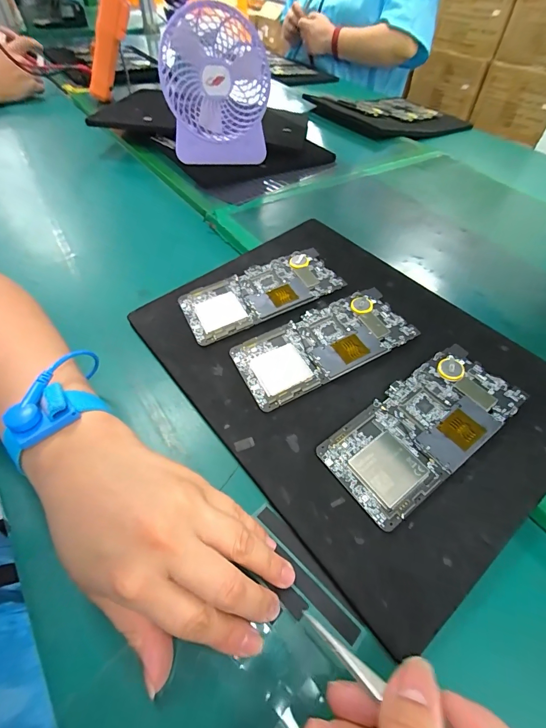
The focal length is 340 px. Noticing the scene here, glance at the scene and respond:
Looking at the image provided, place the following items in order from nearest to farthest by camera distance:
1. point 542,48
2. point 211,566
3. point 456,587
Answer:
1. point 211,566
2. point 456,587
3. point 542,48

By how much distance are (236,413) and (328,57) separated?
1231 mm

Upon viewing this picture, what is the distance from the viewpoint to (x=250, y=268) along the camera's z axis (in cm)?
36.9

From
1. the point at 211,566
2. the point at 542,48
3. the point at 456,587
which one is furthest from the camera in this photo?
the point at 542,48

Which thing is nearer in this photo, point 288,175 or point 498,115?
point 288,175

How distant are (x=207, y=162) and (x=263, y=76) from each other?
13.5 centimetres

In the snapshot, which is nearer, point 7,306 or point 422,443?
point 422,443

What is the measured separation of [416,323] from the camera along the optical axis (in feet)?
1.006

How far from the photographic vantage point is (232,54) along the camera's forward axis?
0.474 meters

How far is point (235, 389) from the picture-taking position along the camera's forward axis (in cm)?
28.9

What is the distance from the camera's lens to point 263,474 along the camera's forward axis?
0.806 feet

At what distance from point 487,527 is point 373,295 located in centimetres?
21.2

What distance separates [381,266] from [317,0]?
1171 mm

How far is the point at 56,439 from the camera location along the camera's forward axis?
0.651 feet

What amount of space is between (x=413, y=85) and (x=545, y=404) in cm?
144.9

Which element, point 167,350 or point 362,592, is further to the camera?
point 167,350

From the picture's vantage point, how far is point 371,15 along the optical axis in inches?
37.27

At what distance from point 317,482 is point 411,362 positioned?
0.128 metres

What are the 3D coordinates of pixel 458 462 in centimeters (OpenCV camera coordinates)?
(12.8, 6.9, 22.7)

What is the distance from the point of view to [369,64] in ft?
3.347

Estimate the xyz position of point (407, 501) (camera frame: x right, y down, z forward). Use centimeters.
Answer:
(8.9, 9.1, 21.7)

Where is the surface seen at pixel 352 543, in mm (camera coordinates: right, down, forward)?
(51, 116, 212)

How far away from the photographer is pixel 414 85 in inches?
48.01
